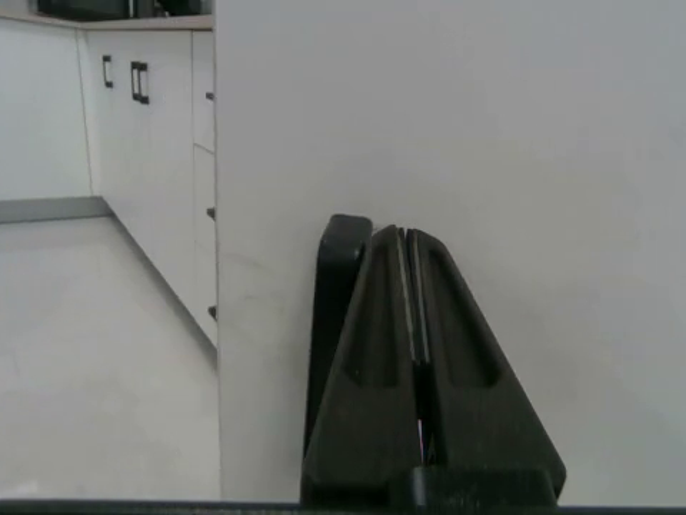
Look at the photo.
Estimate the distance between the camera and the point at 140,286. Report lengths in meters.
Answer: Somewhere near 1.70 metres.
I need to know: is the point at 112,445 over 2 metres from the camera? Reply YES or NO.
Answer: NO
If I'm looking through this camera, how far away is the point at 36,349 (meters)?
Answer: It's 1.26 metres away.
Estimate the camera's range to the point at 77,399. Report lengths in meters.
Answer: Roughly 1.10 metres from the viewpoint.
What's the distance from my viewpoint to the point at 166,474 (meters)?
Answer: The camera is 0.91 metres from the point at 166,474.
